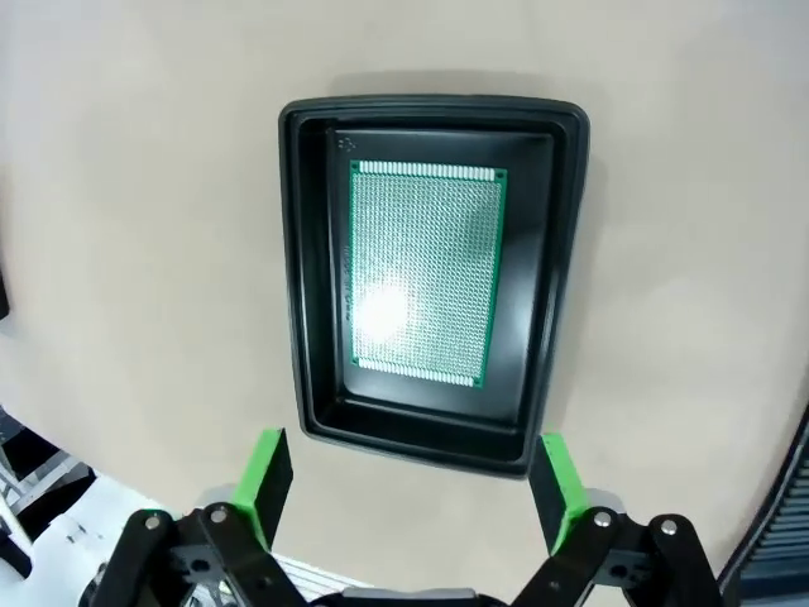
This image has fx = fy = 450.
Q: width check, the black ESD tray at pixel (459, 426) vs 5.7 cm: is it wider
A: yes
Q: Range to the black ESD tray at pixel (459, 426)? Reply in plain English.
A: I'd say 25.9 cm.
